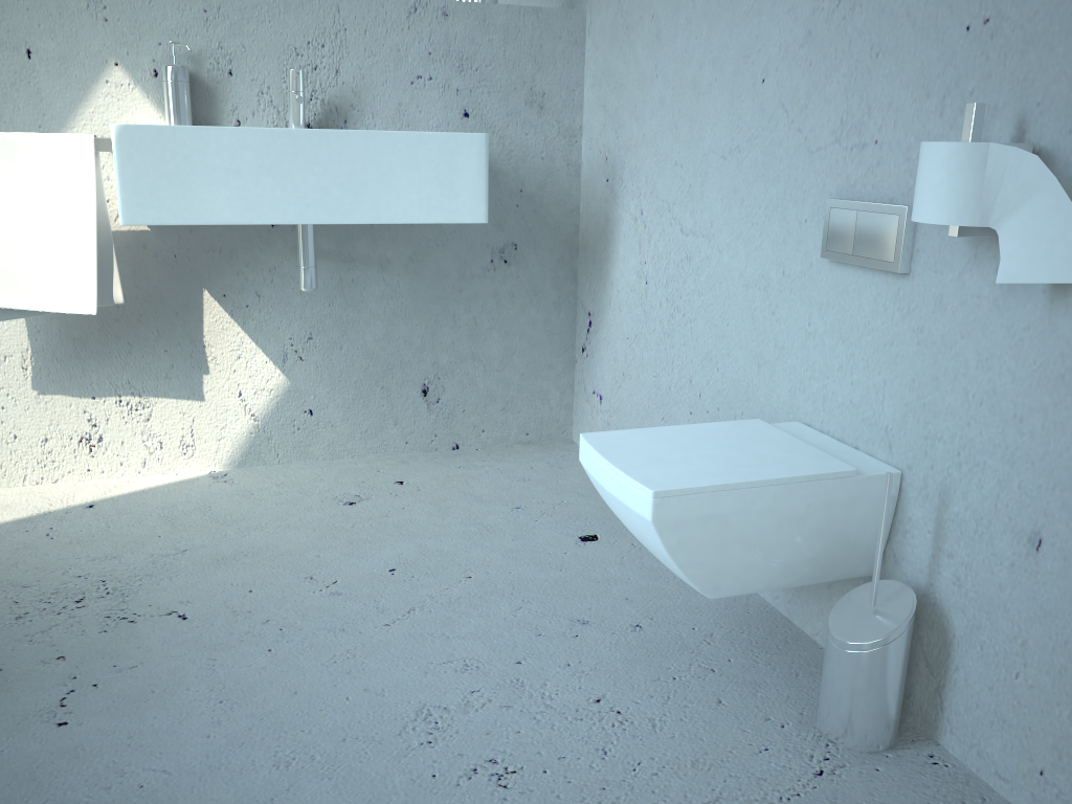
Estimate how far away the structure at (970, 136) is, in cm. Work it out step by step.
Edges: (967, 103), (970, 236)
Actual span ≈ 17.4 cm
Apparent span = sqrt((970 - 967)^2 + (236 - 103)^2) = 133 px
Focal length ≈ 930 px
Distance from the camera = focal length * actual span / apparent span = 930 * 17.4 / 133 = 121.7 cm
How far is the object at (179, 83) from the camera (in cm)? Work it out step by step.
Edges: (173, 41), (179, 125)
Actual span ≈ 20.0 cm
Apparent span = sqrt((179 - 173)^2 + (125 - 41)^2) = 84 px
Distance from the camera = focal length * actual span / apparent span = 930 * 20.0 / 84 = 221.4 cm
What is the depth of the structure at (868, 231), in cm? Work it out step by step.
Edges: (822, 230), (914, 241)
Actual span ≈ 14.8 cm
Apparent span = sqrt((914 - 822)^2 + (241 - 230)^2) = 93 px
Distance from the camera = focal length * actual span / apparent span = 930 * 14.8 / 93 = 148.0 cm
